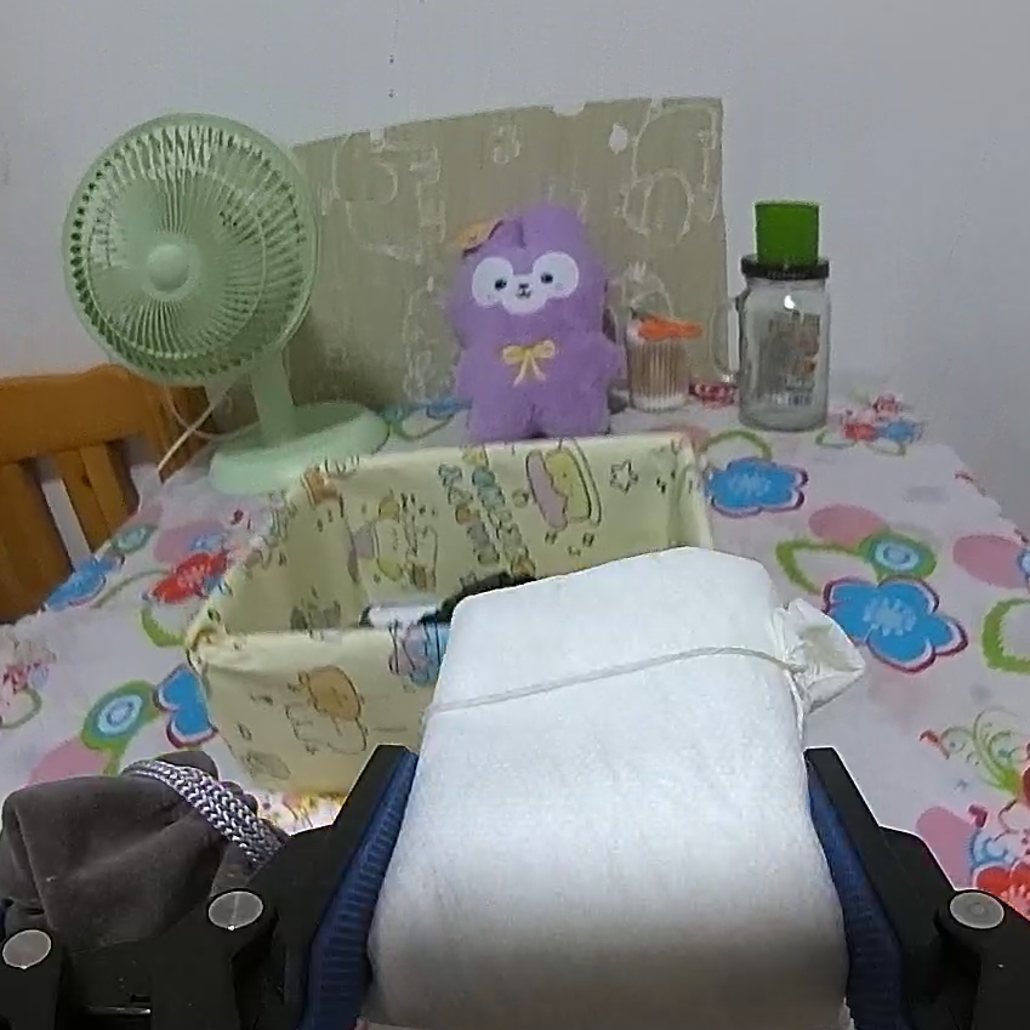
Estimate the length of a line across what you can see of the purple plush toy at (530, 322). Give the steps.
Physical size: about 12.6 cm
Edge pixels: (453, 330), (603, 316)
Size in the image = sqrt((603 - 453)^2 + (330 - 316)^2) = 151 px
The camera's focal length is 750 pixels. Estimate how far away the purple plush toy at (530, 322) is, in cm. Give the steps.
Depth = focal length * physical size / size in the image = 750 * 12.6 / 151 = 62.6 cm
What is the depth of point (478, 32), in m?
0.54
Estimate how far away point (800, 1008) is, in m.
0.08
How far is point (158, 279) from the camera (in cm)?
43.1
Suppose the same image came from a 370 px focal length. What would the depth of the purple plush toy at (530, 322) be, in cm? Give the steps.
Depth = focal length * physical size / size in the image = 370 * 12.6 / 151 = 30.9 cm
